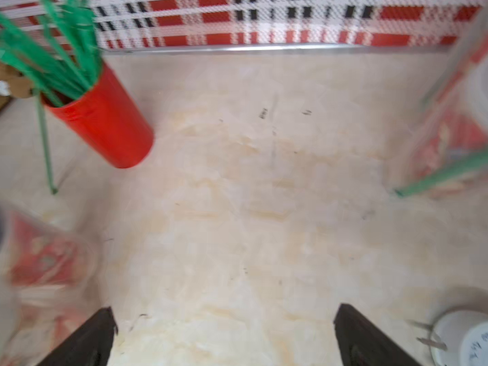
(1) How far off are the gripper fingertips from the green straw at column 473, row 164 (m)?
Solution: 0.270
